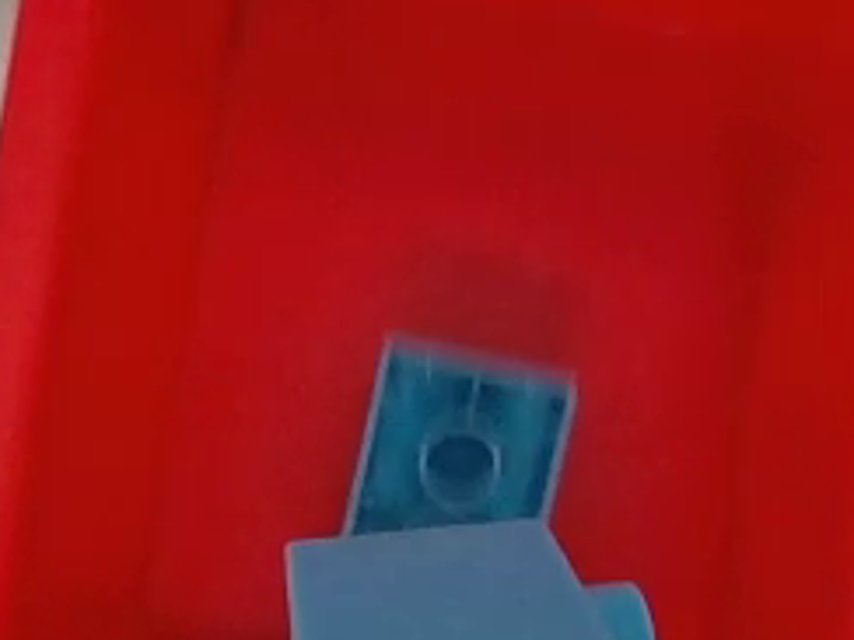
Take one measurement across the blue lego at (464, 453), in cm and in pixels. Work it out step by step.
Real size ~ 3.0 cm
Edges: (368, 433), (556, 473)
Size in pixels = sqrt((556 - 368)**2 + (473 - 433)**2) = 192 px
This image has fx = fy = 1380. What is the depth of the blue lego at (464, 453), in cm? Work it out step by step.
Distance from the camera = focal length * real size / size in pixels = 1380 * 3.0 / 192 = 21.6 cm
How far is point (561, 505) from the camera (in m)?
0.239
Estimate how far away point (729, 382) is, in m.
0.241
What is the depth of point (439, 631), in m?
0.080
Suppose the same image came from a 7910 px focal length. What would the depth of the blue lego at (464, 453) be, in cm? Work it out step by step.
Distance from the camera = focal length * real size / size in pixels = 7910 * 3.0 / 192 = 123.6 cm
